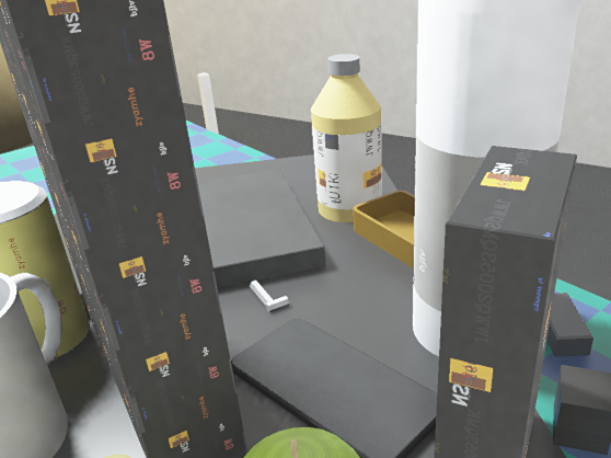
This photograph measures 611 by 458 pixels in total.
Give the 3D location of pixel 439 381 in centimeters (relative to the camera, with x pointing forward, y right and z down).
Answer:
(26.9, 6.2, 7.1)

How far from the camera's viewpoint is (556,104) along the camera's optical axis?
0.330 meters

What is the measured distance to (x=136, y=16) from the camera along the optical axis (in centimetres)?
23.7

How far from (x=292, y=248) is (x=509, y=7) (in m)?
0.287

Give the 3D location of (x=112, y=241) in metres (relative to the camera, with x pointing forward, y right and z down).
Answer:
(0.268, -0.085, 0.006)

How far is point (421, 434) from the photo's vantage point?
348 mm

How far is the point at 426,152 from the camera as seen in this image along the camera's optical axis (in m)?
0.361

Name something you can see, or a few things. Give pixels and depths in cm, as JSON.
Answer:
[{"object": "bottle", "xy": [346, 141], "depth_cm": 56.7}, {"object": "box", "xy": [496, 325], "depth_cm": 24.1}, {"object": "block", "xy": [585, 409], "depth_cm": 32.1}]

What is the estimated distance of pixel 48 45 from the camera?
22.7 centimetres

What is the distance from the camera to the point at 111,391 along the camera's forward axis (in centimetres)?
41.6

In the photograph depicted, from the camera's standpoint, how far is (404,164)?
2759mm

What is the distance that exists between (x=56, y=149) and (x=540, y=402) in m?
0.315

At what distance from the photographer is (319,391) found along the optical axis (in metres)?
0.387
